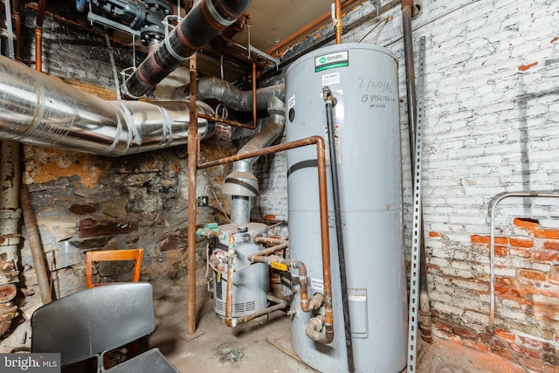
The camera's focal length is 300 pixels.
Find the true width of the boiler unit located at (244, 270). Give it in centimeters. 46.1 cm.
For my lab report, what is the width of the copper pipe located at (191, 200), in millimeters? 43 mm.
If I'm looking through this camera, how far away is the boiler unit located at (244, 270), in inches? 99.1 in.
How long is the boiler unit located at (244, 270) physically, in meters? 0.789 m.
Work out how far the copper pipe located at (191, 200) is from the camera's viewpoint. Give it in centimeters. 242.2 cm.
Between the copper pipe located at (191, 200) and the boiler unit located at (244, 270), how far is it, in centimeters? 73.7 cm.
